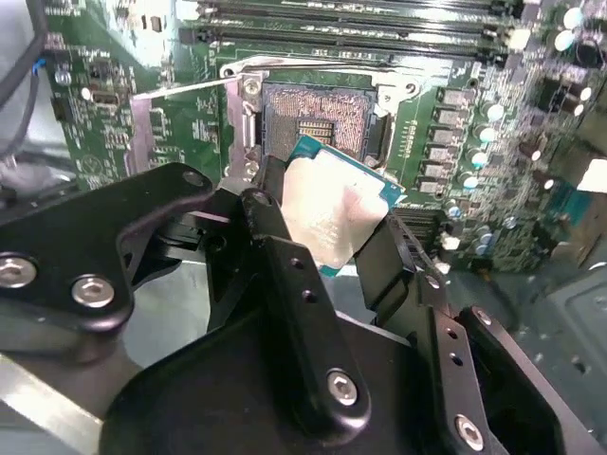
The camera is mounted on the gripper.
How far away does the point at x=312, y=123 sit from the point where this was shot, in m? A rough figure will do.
0.20

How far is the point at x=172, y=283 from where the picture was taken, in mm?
241

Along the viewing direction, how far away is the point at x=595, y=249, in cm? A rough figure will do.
21

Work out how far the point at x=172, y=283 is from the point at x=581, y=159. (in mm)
245

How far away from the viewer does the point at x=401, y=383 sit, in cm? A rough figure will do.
8

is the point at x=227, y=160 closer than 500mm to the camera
Yep

